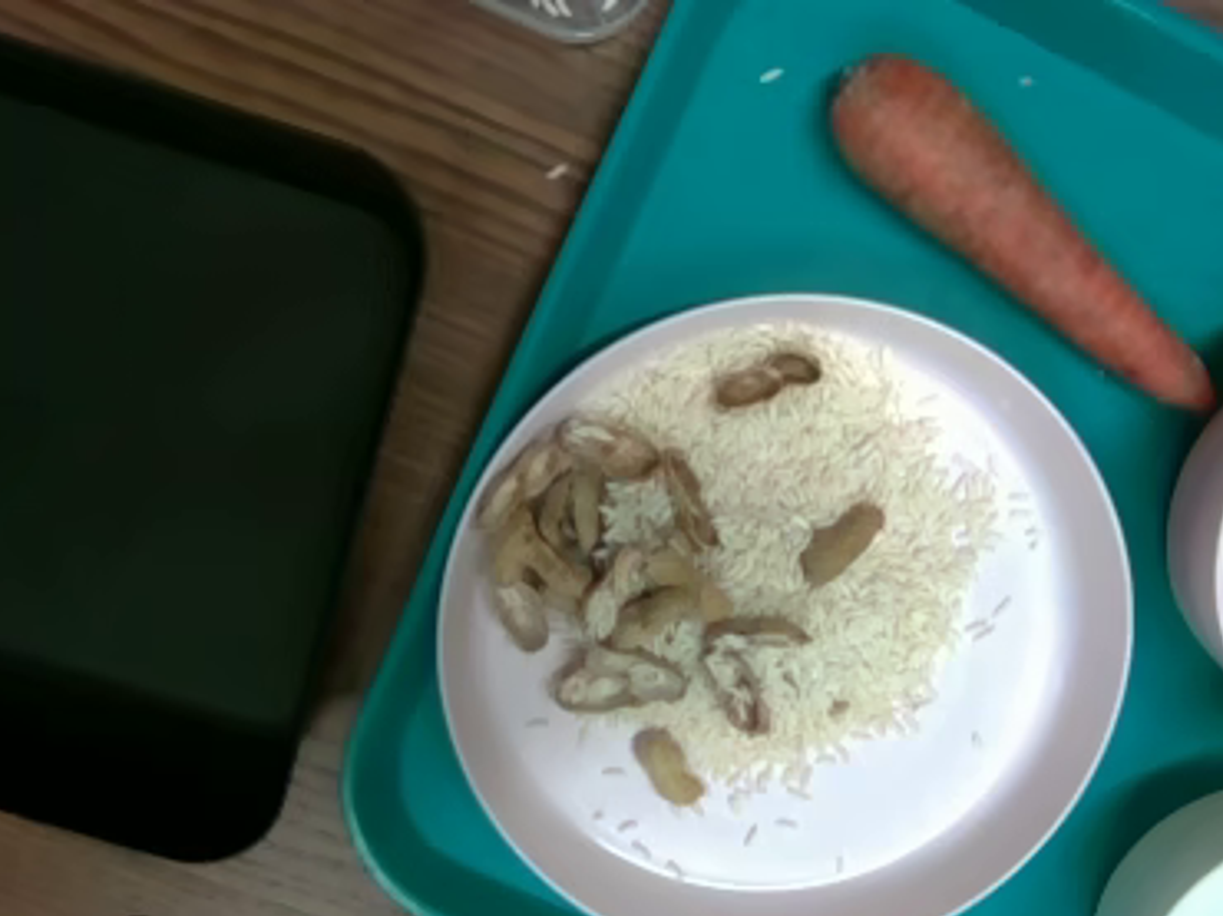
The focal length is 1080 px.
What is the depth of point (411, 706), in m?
0.311
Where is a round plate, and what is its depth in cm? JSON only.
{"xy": [785, 877], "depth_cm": 32.1}
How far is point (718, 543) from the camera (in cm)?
28.9
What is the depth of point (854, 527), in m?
0.288
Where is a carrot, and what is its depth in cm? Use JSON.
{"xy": [923, 147], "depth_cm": 25.5}
